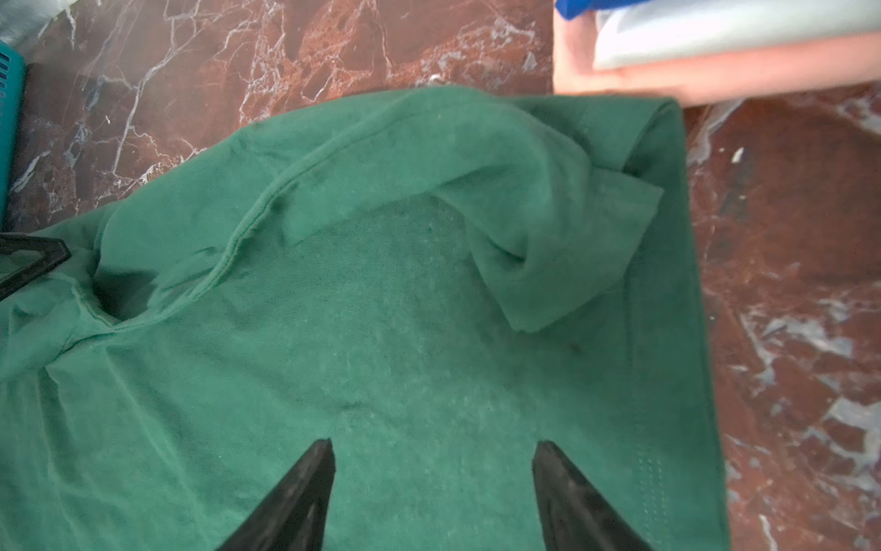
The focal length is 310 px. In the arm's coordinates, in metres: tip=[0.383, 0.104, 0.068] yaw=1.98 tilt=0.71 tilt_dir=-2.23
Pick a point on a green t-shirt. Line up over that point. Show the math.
Green t-shirt: pixel (408, 278)
Where the gripper would land: (472, 408)
Offset right in the picture ~ -0.033 m
Offset up in the picture ~ 0.060 m
Picture right, in the arm's axes = (cos(yaw), sin(yaw)) = (cos(1.98), sin(1.98)) = (-0.398, 0.917)
Picture up, in the arm's axes = (-sin(yaw), cos(yaw)) = (-0.917, -0.398)
Move = offset right * picture right + offset up * picture up = -0.033 * (-0.398, 0.917) + 0.060 * (-0.917, -0.398) = (-0.042, -0.054) m
Target = tip + move = (0.383, 0.104) + (-0.042, -0.054) = (0.341, 0.050) m
Length of the move = sqrt((-0.042)**2 + (-0.054)**2) = 0.068 m
Lined up before moving (within 0.02 m)? 0.068 >= 0.02, so no
